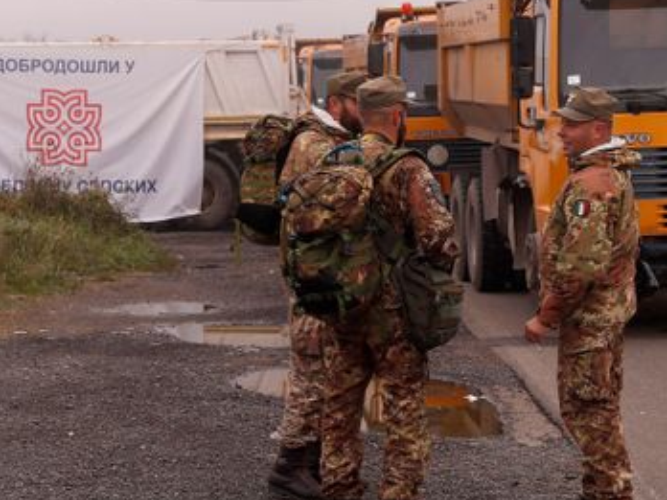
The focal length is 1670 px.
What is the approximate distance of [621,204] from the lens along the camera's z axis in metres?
6.17

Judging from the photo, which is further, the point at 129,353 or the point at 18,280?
the point at 18,280

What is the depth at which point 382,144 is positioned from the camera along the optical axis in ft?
18.6

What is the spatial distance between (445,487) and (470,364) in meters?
3.57

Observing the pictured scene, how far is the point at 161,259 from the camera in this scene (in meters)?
17.4

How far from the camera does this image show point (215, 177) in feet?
72.5

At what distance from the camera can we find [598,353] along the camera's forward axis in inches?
240

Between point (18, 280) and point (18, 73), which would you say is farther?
point (18, 73)

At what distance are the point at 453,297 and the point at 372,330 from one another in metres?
0.29

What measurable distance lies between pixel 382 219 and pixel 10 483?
230 cm

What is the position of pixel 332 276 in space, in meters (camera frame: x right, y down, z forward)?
(0.00, 0.09, 5.45)

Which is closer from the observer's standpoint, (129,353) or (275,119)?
(275,119)

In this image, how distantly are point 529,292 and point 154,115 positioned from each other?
782cm

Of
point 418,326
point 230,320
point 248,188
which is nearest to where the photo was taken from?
point 418,326

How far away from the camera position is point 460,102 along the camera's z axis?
15640mm

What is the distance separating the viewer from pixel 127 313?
13.2 metres

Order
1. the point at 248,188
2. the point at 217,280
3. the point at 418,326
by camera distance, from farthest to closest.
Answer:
the point at 217,280
the point at 248,188
the point at 418,326

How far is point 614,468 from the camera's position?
611 cm

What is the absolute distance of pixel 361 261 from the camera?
547cm

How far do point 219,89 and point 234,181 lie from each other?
1240 millimetres

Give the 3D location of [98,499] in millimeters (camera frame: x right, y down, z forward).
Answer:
(-930, 986, 6655)

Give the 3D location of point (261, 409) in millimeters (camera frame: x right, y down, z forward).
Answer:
(-371, 820, 8659)

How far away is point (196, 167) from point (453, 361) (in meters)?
11.4
